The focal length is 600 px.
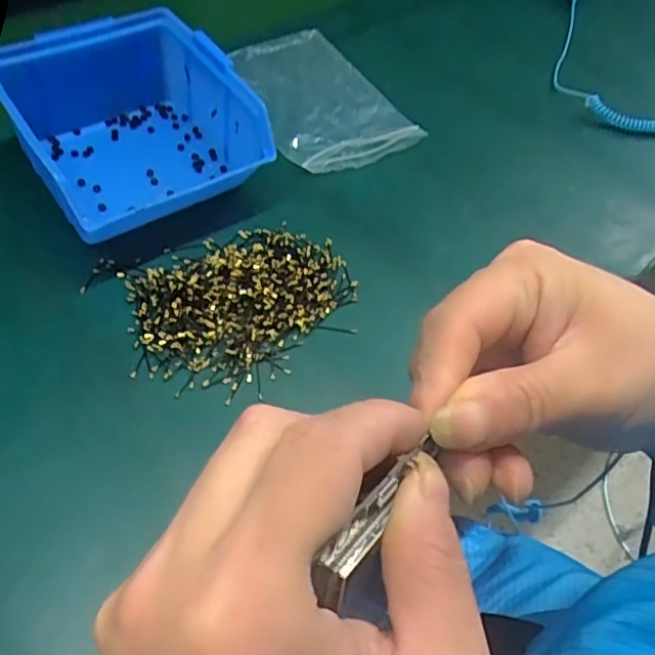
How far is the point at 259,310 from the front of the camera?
33.3cm

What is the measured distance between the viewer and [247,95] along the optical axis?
351 mm

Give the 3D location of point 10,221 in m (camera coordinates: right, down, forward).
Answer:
(-0.188, -0.063, 0.359)

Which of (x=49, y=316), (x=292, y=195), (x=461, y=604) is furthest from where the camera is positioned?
(x=292, y=195)

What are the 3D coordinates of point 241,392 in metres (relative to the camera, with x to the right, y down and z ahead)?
(-0.045, 0.034, 0.312)

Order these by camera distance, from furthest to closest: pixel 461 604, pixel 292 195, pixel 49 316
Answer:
pixel 292 195 → pixel 49 316 → pixel 461 604

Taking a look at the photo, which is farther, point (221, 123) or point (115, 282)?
point (221, 123)

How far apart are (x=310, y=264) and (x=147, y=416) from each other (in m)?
0.130

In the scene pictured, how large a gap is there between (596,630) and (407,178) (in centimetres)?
29.3

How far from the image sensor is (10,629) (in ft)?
0.787

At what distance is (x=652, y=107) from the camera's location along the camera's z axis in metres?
0.746

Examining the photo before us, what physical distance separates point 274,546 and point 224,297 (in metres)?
0.240

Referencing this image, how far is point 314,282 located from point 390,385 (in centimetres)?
7.4

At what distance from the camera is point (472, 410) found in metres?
0.156

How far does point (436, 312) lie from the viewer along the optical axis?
16.9cm

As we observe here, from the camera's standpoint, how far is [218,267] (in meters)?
0.339

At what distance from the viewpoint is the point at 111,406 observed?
295 millimetres

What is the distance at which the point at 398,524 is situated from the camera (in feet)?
0.436

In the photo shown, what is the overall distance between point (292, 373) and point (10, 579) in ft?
0.511

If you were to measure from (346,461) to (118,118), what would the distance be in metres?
0.372

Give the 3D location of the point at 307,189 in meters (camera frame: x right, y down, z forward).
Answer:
(-0.013, -0.088, 0.385)

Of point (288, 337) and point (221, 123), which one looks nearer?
point (288, 337)
